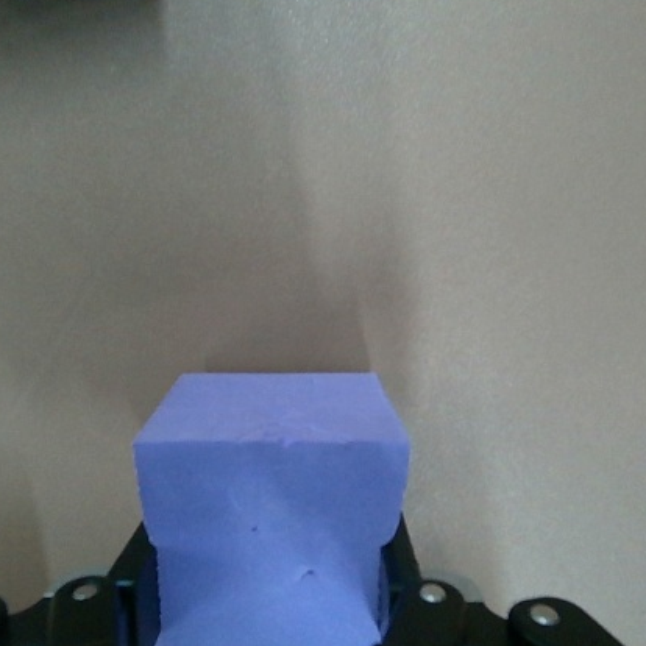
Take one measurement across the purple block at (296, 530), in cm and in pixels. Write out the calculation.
Physical size ≈ 5.3 cm
Edge pixels: (148, 532), (393, 530)
Size in the image = √((393 − 148)² + (532 − 530)²) = 245 px
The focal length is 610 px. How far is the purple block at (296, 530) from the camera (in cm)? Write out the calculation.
Depth = focal length × physical size / size in the image = 610 × 5.3 / 245 = 13.2 cm
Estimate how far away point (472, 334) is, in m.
0.19
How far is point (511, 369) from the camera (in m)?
0.19
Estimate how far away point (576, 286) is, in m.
0.19
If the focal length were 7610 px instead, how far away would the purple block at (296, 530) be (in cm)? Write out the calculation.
Depth = focal length × physical size / size in the image = 7610 × 5.3 / 245 = 164.6 cm
